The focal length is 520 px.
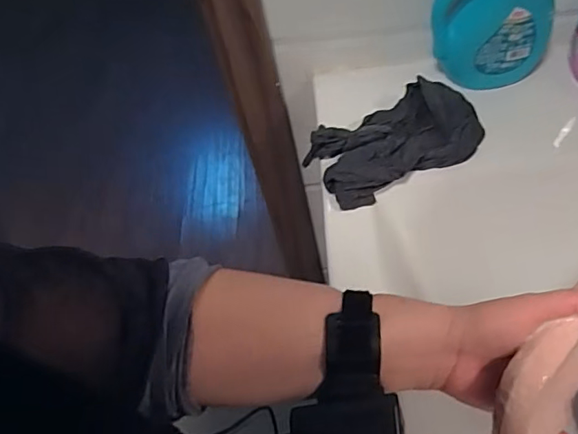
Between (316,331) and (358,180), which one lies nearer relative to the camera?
(316,331)

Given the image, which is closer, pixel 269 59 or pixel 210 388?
pixel 210 388

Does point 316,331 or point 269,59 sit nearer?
point 316,331

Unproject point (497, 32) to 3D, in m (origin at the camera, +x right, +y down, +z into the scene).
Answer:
(0.242, -0.216, 0.570)

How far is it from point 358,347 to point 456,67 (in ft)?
1.415

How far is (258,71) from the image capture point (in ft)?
2.342

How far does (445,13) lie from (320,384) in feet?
1.501

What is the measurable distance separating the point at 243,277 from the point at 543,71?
54.0 cm

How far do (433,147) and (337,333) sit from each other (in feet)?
1.023

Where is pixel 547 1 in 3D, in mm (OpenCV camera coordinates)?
(290, -244, 540)

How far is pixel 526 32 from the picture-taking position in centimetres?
57.4

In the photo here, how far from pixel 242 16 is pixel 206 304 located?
414mm

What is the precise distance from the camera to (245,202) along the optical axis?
70.18 inches

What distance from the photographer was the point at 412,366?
34.6 cm

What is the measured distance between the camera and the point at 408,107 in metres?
0.598

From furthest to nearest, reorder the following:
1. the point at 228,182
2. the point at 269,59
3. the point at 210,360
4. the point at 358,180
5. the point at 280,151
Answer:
the point at 228,182 > the point at 280,151 > the point at 269,59 > the point at 358,180 > the point at 210,360

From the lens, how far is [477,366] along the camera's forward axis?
1.122 ft

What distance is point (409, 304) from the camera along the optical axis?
0.358 meters

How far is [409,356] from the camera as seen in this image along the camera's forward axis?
1.131 ft

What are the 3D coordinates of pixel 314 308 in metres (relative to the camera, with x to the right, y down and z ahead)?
(0.018, 0.061, 0.350)

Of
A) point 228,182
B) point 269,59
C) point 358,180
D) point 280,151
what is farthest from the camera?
point 228,182

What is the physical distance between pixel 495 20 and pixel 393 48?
0.480ft

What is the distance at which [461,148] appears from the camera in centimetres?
58.4
